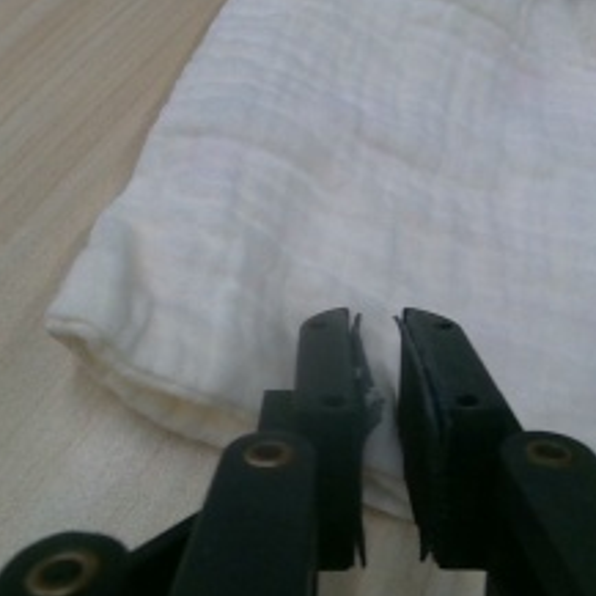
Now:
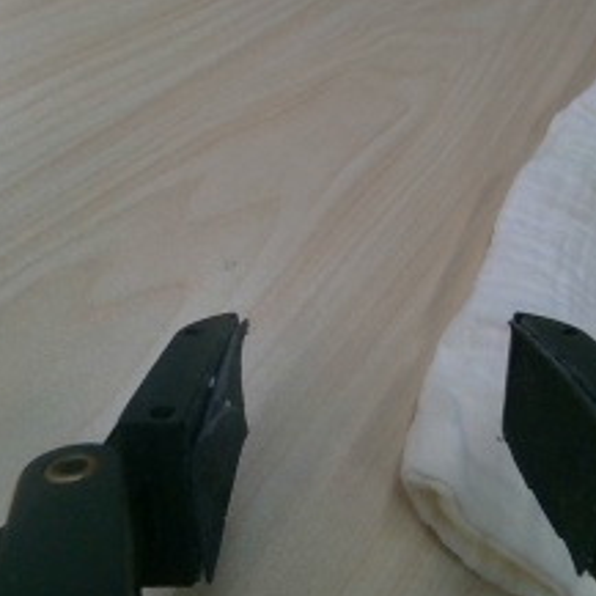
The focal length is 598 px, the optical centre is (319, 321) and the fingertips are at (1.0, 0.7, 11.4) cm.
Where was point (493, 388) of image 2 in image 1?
[179, 208]
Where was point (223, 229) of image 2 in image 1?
out of view
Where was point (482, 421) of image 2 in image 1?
[165, 249]
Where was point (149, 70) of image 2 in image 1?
out of view
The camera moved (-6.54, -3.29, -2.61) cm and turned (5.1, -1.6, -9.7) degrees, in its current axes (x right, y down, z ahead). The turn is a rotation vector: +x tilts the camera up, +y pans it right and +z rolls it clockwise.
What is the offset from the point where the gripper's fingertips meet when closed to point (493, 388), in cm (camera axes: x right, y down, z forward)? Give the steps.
In image 1: (179, 208)
Lens distortion: small
Without the rotation = (179, 208) rotated by (-5.1, 1.6, 9.7) degrees = (214, 243)
Disparity in x = 214 − 493 = -279 px
Pixels from centre = 214 − 319 = -105 px
Depth = (focal length × move right − pixels from centre × move ahead) ÷ disparity = (598 × (-6.54) − (-105) × (-2.61)) ÷ (-279) = (-3910.92 − 274.05) ÷ (-279) = -4184.97 ÷ (-279) = 15.0 cm
Right of the camera = (x − centre x) × depth ÷ focal length = (493 − 319) × 15.0 ÷ 598 = 4.4 cm
Down from the camera = (y − centre y) × depth ÷ focal length = (388 − 321) × 15.0 ÷ 598 = 1.7 cm
Offset = (right, down, depth) − fingertips = (4.4, 1.7, 15.0) − (1.0, 0.7, 11.4) = (3.4, 1.0, 3.6) cm
If I closed now, would that point be between the fingertips? no
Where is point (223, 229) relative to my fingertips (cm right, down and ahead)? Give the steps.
In image 1: out of view, so can't triangulate
Estimated depth ≈ 17.0 cm
Right of the camera = (x − centre x) × depth ÷ focal length = (223 − 319) × 17.0 ÷ 598 = -2.7 cm
Down from the camera = (y − centre y) × depth ÷ focal length = (229 − 321) × 17.0 ÷ 598 = -2.6 cm
Offset = (right, down, depth) − fingertips = (-2.7, -2.6, 17.0) − (1.0, 0.7, 11.4) = (-3.7, -3.3, 5.6) cm
If I closed now, would that point be between the fingertips? no
